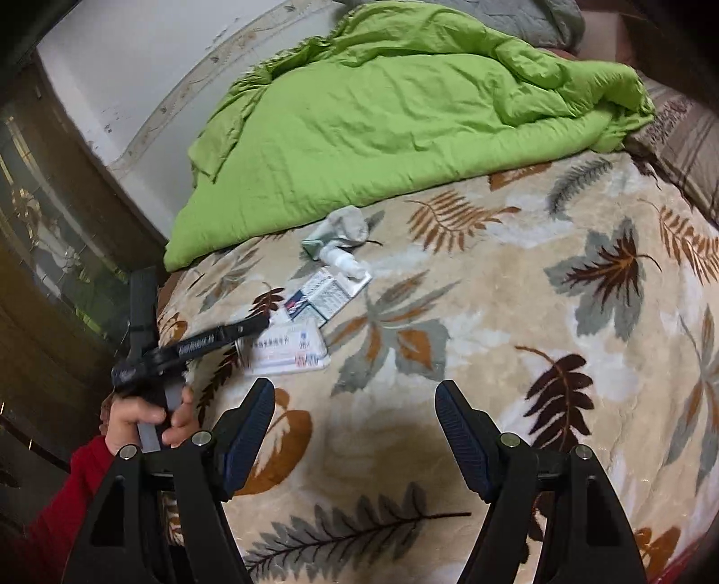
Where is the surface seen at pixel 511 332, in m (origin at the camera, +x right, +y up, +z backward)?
(0.133, -0.019, -0.207)

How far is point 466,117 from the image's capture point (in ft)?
1.284

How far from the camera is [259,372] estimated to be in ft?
1.007

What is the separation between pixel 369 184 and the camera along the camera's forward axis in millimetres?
433

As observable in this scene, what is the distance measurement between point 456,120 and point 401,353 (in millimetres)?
443

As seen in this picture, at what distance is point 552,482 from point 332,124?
23.34 inches

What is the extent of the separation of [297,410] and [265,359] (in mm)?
74

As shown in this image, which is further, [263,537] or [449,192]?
[449,192]

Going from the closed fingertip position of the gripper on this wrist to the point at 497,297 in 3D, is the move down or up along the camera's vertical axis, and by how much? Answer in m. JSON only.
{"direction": "up", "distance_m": 0.048}

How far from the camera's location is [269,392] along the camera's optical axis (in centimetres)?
10.8

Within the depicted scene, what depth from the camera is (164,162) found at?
81.4 cm

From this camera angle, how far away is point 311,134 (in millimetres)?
474

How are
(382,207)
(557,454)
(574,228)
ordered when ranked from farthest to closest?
(382,207) → (574,228) → (557,454)

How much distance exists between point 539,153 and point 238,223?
60.0cm

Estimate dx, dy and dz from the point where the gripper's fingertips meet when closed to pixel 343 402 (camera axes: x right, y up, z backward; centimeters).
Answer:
(-1.1, -4.7, -11.0)

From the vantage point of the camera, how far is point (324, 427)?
0.748 ft

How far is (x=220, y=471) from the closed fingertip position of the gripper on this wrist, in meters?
0.078

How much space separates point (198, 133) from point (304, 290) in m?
0.913

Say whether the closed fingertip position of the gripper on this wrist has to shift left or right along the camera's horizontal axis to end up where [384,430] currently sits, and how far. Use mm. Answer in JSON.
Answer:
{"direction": "right", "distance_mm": 23}

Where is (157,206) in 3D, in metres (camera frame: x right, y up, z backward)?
(-0.904, 0.475, -0.961)

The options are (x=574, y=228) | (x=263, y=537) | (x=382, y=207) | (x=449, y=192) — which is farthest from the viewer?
(x=382, y=207)

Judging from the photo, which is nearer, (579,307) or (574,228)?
(579,307)

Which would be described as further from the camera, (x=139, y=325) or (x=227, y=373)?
(x=227, y=373)

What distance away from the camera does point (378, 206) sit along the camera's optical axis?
434mm

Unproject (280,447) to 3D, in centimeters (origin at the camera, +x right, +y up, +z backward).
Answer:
(-7.0, -12.9, -23.1)

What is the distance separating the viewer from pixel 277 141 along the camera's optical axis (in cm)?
48.1

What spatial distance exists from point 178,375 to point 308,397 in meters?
0.130
